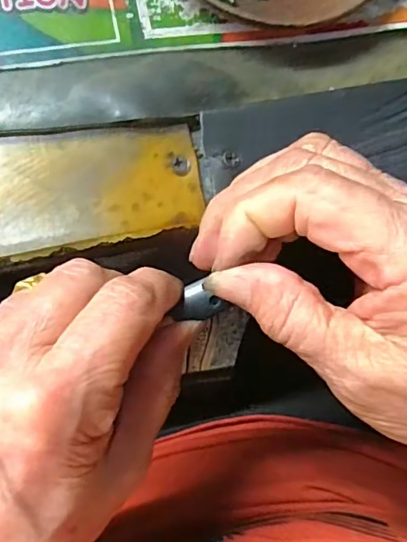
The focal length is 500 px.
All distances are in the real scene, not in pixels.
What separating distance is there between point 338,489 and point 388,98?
0.193 metres

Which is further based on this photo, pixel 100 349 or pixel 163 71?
pixel 163 71

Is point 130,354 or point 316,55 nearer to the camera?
point 130,354

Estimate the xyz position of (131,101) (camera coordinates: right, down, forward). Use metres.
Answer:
(-0.031, -0.071, 0.210)

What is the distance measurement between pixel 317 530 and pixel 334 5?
0.227 metres

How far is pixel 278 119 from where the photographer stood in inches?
8.59

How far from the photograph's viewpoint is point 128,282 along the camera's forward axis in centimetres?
15.2

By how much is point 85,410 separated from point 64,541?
0.142 ft

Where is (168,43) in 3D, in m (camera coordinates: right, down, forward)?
(-0.016, -0.098, 0.218)

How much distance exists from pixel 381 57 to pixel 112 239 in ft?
0.486

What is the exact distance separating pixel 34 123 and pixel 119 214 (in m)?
0.050

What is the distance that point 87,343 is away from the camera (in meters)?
0.134

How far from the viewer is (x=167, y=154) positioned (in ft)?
0.709

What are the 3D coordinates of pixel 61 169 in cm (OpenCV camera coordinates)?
(-6.0, -4.2, 20.4)

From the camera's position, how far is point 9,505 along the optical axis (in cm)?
12.8

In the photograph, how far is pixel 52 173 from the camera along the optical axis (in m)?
0.203

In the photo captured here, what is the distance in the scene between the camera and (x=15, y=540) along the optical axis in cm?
13.3

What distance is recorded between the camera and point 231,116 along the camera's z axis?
0.215m

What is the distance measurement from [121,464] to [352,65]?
0.643 feet

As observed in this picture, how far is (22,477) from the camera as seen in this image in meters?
0.125
